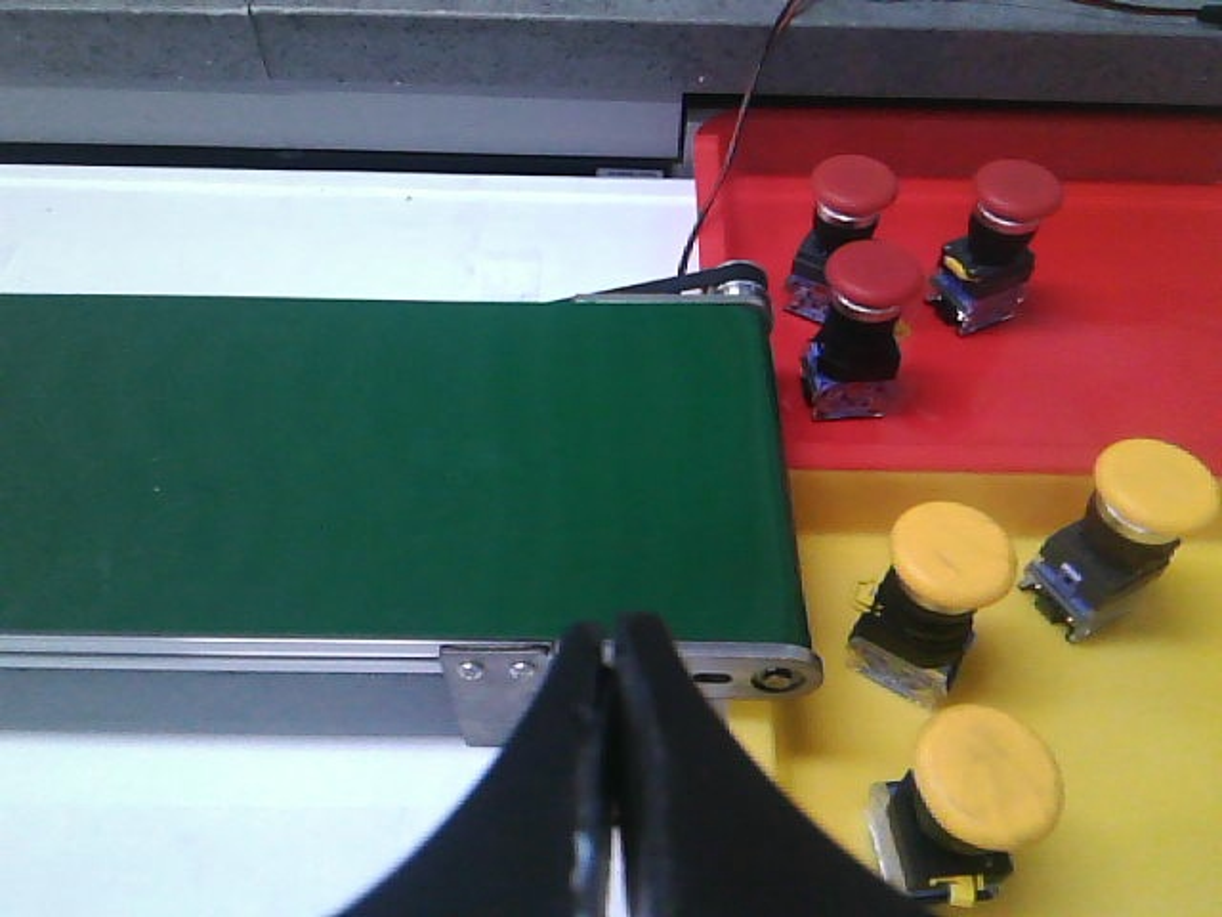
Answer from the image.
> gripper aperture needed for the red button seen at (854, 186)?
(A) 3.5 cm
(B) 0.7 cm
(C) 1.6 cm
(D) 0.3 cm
A
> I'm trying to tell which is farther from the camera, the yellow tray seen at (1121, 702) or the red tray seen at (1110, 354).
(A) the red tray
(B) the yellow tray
A
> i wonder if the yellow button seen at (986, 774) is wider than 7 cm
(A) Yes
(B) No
B
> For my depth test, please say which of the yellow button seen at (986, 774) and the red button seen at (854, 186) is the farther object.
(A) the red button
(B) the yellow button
A
